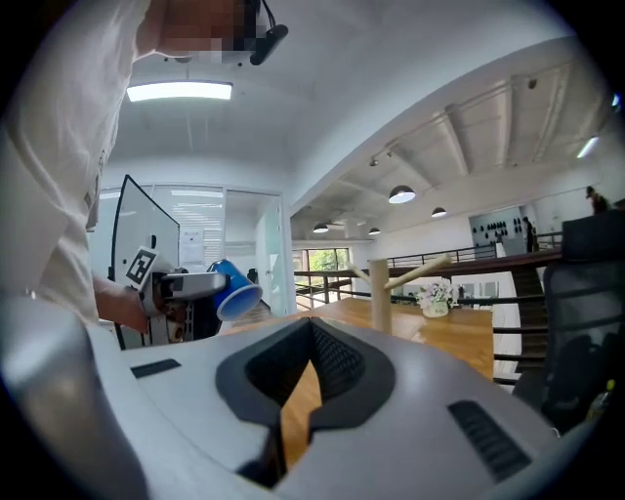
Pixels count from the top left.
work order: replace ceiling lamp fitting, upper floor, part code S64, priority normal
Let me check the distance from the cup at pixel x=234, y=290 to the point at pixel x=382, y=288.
0.18 m
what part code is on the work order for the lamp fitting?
S64
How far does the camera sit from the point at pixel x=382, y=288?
0.14 m
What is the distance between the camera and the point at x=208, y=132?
1.93 m
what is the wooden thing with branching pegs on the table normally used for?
hanging mugs or cups
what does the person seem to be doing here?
moving a cup with a hand-held gripper, maybe to hang it on the rack
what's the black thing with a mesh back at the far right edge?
an office chair
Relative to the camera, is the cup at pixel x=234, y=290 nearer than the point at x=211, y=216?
yes
